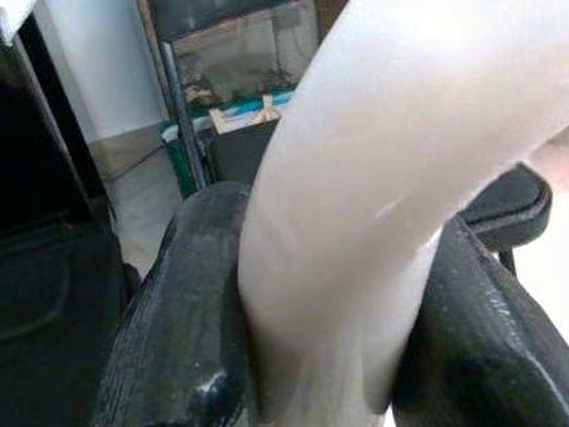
Pick the farther one: the surface at x=19, y=111 or the surface at x=520, y=89.
Answer: the surface at x=19, y=111
What's the spatial distance between the surface at x=520, y=89 and the white handle at x=390, y=172?
Answer: roughly 1.8 cm
Checking: how far is the white handle at x=390, y=172 from my camera right now?
Answer: roughly 6.9 cm
